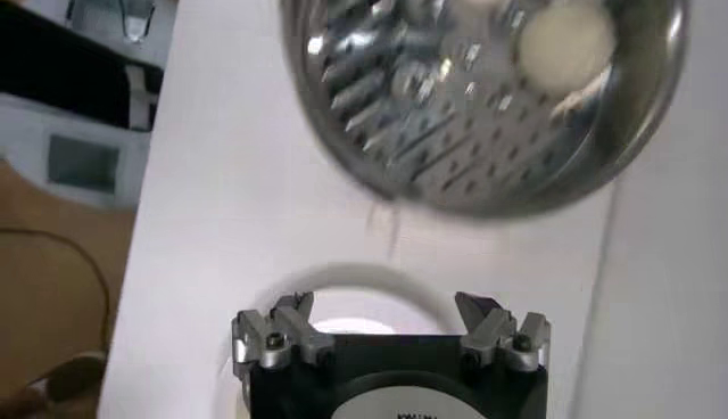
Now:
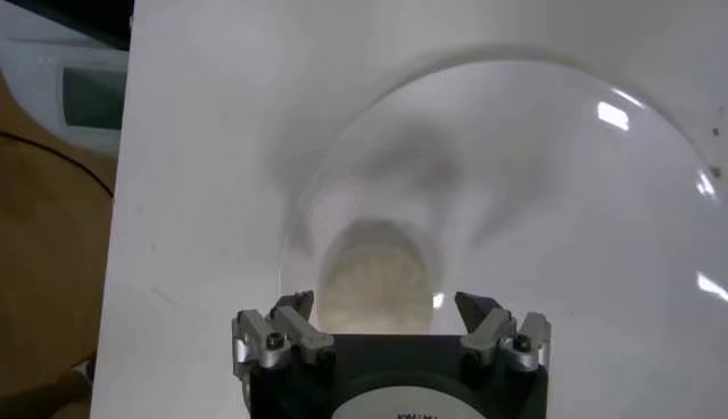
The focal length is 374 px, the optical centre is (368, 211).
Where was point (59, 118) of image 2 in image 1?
[43, 175]
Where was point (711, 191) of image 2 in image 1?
hidden
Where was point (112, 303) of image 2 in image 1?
[106, 402]
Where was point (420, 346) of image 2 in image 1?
on the gripper
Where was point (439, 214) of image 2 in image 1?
hidden
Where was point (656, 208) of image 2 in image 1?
hidden
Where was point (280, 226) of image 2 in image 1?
[218, 360]
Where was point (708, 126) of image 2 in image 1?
hidden
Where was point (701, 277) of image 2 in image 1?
hidden
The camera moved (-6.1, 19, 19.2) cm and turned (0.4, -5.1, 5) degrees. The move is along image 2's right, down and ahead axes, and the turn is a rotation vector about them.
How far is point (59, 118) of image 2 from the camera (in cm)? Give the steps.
Match in image 1: (43, 175)
Lens distortion: small
With the camera's turn undone = (43, 175) rotated by (-0.4, 5.1, -5) degrees = (96, 205)
Shift in y = 205 − 118 = 87 px
Pixels from centre = 205 − 211 = -6 px
Depth = (focal length × move down − pixels from centre × move ahead) ÷ shift = (374 × 19 − (-6) × 19.2) ÷ 87 = (7106 − (-115.2)) ÷ 87 = 7221.2 ÷ 87 = 83.0 cm
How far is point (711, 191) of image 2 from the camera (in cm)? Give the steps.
Match in image 1: hidden, so can't triangulate
Estimated depth ≈ 26.3 cm
